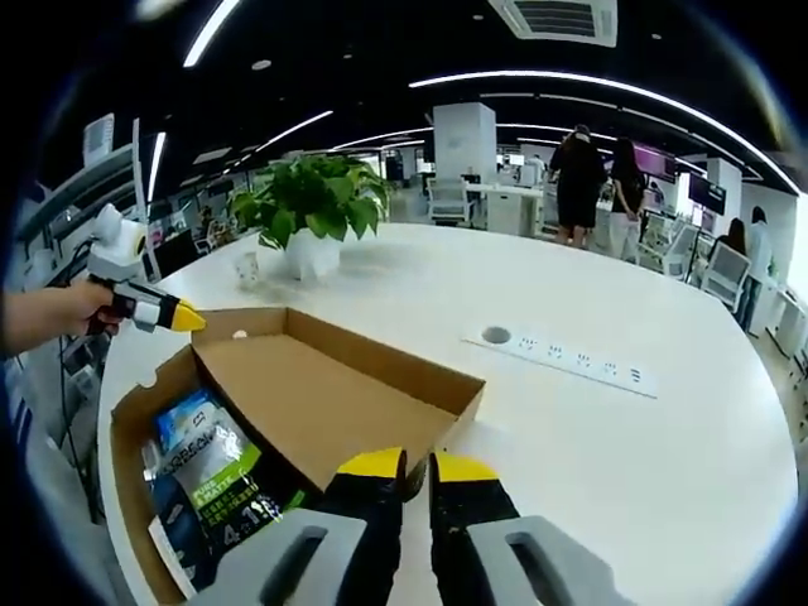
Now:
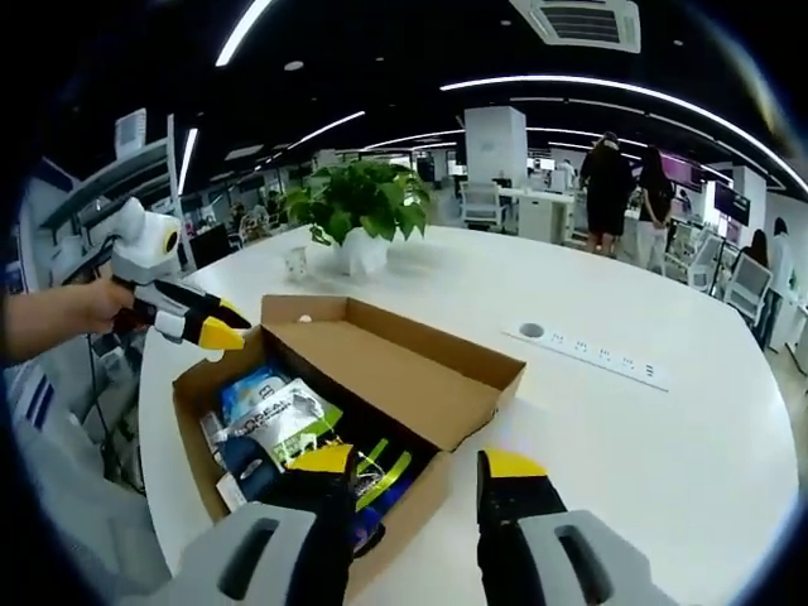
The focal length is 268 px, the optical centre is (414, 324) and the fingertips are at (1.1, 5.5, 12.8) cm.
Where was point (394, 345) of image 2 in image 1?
[337, 362]
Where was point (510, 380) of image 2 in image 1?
[468, 402]
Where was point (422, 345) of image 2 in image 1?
[368, 362]
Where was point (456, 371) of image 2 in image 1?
[405, 393]
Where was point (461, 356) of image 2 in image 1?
[412, 375]
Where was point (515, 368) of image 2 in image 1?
[474, 388]
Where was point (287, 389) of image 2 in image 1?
[212, 420]
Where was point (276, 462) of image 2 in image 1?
[195, 509]
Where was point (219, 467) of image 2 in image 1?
[151, 508]
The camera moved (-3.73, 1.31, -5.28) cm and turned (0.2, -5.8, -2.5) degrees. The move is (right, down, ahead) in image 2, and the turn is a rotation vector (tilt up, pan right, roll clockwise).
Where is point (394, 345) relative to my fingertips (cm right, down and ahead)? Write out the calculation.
In image 1: (337, 362)
Lens distortion: too large to triangulate
Estimated depth ~ 37.0 cm
Right of the camera = (x - centre x) * depth / focal length = (394 - 414) * 37.0 / 268 = -2.8 cm
Down from the camera = (y - centre y) * depth / focal length = (345 - 324) * 37.0 / 268 = 2.9 cm
From the fingertips = (right, down, depth) - fingertips = (-2.8, 2.9, 37.0) - (1.1, 5.5, 12.8) = (-3.9, -2.6, 24.2) cm
Between the fingers? no
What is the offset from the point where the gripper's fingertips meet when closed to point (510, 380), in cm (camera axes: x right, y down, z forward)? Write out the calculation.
In image 1: (468, 402)
Lens distortion: small
With the camera's turn undone = (468, 402) rotated by (-0.2, 5.8, 2.5) degrees = (493, 408)
Parallax in y = 408 - 380 = 28 px
Pixels from centre = 408 - 324 = 84 px
Depth = (focal length * move down - pixels from centre * move ahead) / parallax = (268 * 1.31 - 84 * (-5.28)) / 28 = (351.08 - (-443.52)) / 28 = 794.6 / 28 = 28.4 cm
Right of the camera ~ 10.8 cm
Down from the camera ~ 6.4 cm
From the fingertips = (right, down, depth) - fingertips = (10.8, 6.4, 28.4) - (1.1, 5.5, 12.8) = (9.7, 0.9, 15.6) cm
Between the fingers? no
